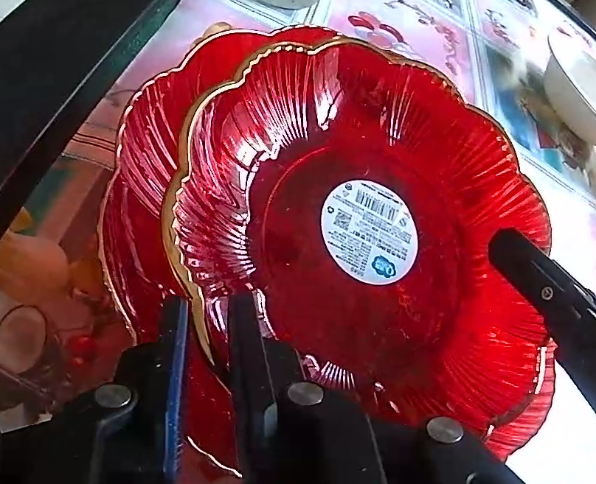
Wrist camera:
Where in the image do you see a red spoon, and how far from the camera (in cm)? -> red spoon not visible
More than 30 centimetres between the camera and the point at (451, 18)? Answer yes or no. -> yes
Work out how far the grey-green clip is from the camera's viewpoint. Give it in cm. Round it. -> not in frame
Tell me the distance between the camera and the point at (490, 228). Give it in cm. Round it. -> 20
